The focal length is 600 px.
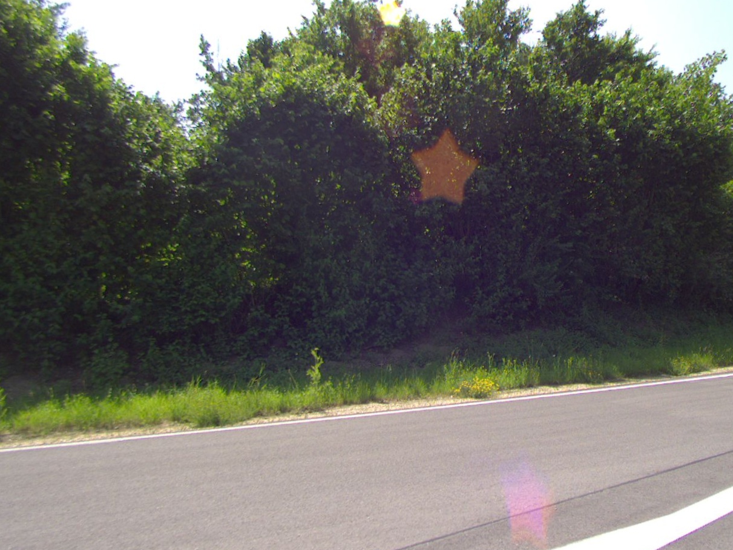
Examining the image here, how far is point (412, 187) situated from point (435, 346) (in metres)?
4.56

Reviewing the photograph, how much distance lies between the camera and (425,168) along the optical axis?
15.4 metres

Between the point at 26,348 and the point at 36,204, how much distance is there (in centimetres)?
259

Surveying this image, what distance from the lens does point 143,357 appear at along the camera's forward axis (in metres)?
12.0

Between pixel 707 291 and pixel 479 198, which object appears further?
pixel 707 291

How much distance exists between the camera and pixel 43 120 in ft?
37.6

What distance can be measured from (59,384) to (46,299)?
1.51 metres

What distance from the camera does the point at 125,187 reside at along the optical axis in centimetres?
1212

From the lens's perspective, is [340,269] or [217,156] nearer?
[217,156]

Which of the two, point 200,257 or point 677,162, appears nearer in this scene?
point 200,257

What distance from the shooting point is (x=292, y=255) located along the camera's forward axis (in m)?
14.3

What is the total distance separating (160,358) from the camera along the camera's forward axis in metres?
11.5

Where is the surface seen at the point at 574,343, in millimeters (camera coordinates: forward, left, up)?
(14118, -5055, -1591)

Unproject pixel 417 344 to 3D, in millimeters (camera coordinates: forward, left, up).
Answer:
(13475, -1173, -1506)

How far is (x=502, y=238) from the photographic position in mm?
14784

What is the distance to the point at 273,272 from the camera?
14020 millimetres

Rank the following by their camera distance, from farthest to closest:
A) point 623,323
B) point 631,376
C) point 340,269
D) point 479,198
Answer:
1. point 623,323
2. point 479,198
3. point 340,269
4. point 631,376

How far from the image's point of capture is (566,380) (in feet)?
34.5

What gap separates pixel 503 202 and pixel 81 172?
901cm

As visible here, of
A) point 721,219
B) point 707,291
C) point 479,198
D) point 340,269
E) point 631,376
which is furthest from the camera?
point 707,291

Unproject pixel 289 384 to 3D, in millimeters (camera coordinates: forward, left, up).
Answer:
(9890, 1216, -1695)

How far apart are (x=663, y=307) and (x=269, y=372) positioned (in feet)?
41.6

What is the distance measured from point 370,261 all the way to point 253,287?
2.50 m
